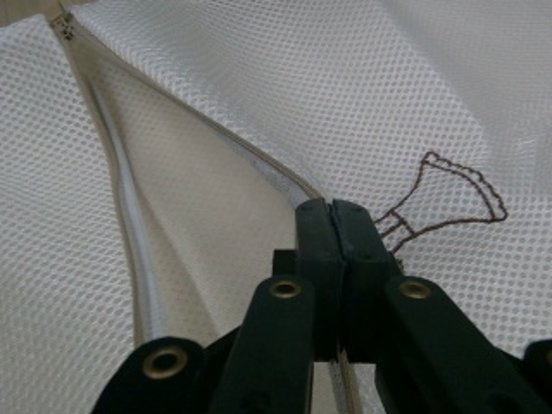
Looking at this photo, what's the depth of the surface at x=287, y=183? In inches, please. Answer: 6.9 in
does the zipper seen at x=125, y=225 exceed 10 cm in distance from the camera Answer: Yes
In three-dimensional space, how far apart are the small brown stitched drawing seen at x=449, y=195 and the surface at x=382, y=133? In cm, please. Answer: 4.9 cm
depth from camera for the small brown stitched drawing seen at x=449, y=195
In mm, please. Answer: 175 mm
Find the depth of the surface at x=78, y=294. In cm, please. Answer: 15.4 cm
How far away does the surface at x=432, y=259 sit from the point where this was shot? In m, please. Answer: 0.166 m
